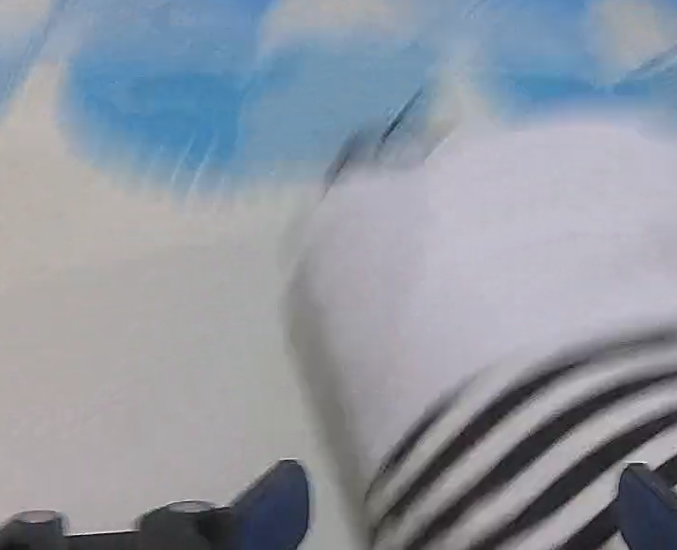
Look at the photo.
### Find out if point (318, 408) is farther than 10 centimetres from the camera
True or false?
true

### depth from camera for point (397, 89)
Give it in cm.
Somewhere near 52 centimetres.

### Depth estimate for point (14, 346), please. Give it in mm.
Somewhere near 330 millimetres.

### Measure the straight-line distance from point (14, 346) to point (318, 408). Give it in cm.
Around 16 centimetres, point to point.

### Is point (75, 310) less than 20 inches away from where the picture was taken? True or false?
true

